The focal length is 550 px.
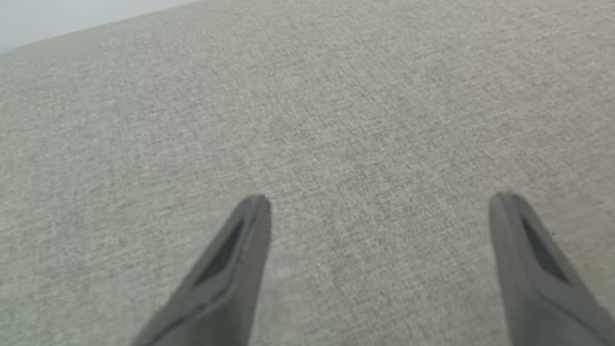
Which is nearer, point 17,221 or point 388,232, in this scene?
point 388,232

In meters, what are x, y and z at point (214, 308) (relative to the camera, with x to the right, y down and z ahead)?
(-0.014, 0.020, 0.082)

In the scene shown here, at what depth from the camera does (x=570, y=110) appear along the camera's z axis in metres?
0.175

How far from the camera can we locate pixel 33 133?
8.41 inches

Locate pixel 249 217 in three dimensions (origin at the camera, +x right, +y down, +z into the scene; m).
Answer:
(-0.010, 0.008, 0.103)

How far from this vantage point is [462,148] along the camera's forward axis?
0.168 metres

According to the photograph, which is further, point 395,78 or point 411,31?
point 411,31

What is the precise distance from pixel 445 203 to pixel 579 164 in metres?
0.044

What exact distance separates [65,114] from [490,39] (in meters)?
0.170

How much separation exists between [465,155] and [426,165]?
13mm

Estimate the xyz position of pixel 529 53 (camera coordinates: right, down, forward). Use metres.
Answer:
(0.086, -0.047, 0.206)

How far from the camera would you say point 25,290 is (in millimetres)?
150

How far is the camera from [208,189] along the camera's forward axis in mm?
170

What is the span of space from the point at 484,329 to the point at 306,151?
8.3 cm

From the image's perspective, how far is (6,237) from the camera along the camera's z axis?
16.7cm

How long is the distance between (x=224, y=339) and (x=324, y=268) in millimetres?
58

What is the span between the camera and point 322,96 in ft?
0.663

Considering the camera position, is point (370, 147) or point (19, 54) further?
point (19, 54)

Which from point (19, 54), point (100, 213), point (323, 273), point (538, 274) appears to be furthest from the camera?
point (19, 54)

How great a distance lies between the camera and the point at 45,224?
16.9 cm

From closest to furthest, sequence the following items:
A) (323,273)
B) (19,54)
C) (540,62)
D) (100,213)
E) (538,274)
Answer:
(538,274)
(323,273)
(100,213)
(540,62)
(19,54)

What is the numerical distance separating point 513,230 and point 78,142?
16.0 cm

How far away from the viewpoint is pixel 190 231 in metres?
0.158
